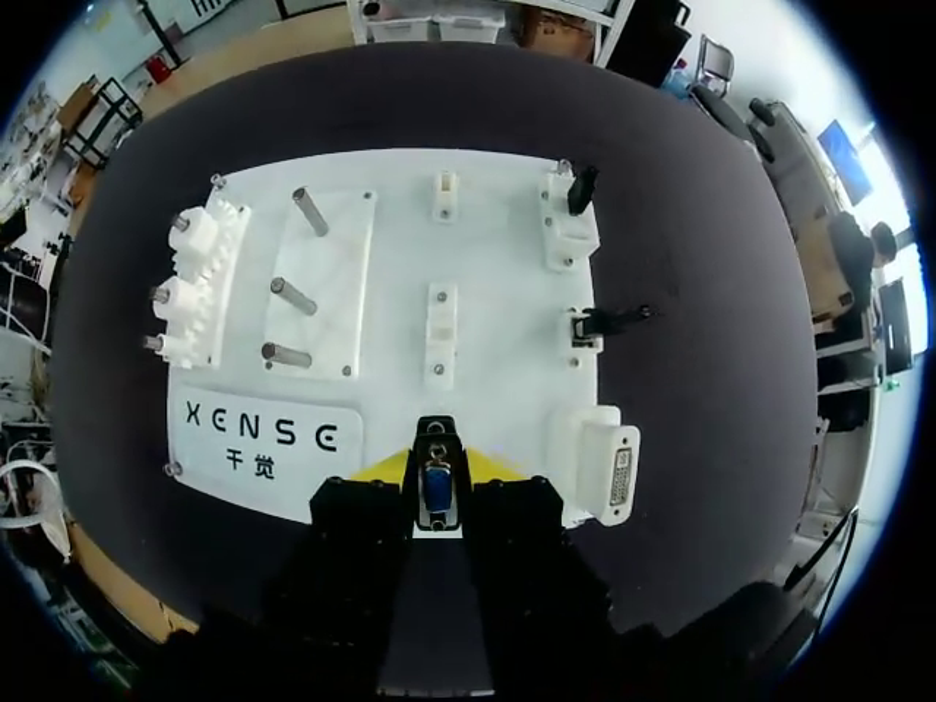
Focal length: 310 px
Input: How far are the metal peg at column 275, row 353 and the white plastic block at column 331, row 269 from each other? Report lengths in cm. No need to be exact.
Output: 7 centimeters
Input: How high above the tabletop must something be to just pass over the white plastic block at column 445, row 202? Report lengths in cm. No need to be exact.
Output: 2 centimeters
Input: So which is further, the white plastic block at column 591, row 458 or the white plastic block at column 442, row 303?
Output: the white plastic block at column 442, row 303
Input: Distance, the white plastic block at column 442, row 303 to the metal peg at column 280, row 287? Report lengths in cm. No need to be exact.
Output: 9 centimeters
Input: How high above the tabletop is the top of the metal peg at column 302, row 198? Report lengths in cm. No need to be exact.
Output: 6 centimeters
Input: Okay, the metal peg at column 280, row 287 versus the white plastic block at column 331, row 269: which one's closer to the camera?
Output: the metal peg
